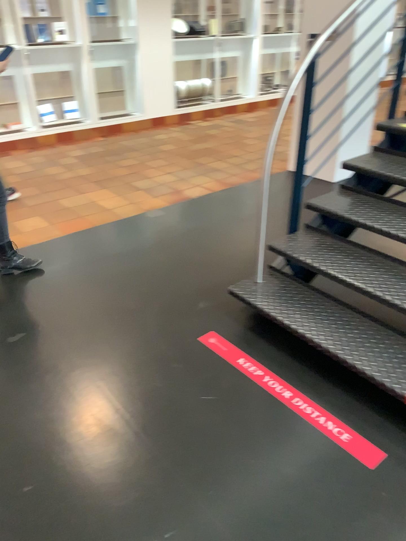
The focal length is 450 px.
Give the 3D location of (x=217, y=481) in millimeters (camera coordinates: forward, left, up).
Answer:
(1592, -56, -771)

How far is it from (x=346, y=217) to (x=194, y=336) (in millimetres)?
1024

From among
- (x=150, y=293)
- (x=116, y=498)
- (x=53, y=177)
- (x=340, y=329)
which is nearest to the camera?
(x=116, y=498)

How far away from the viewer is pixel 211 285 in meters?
2.78

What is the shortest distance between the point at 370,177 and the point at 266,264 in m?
0.83

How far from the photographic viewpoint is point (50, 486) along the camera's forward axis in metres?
1.58

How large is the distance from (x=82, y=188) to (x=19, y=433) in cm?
295

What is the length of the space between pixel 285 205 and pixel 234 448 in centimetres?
250

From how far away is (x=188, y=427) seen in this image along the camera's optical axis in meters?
1.81

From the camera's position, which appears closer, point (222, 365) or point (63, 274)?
point (222, 365)

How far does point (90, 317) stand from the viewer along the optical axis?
2488 millimetres

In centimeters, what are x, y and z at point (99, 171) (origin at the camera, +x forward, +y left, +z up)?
(476, 109, 99)

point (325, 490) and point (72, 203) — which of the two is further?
point (72, 203)

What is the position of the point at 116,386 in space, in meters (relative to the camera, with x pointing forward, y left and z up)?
(2.01, 0.39, -0.55)

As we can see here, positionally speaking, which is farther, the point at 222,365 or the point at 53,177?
the point at 53,177

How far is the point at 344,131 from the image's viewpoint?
414 cm

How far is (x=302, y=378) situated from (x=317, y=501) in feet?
1.95

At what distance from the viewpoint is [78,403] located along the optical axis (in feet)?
6.30

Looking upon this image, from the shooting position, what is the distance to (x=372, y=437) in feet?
5.77

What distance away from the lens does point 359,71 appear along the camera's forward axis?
3.92m

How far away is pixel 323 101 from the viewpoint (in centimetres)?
411

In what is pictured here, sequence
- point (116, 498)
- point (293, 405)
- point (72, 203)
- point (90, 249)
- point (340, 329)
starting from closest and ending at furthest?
point (116, 498)
point (293, 405)
point (340, 329)
point (90, 249)
point (72, 203)

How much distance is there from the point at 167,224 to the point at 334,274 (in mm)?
1719
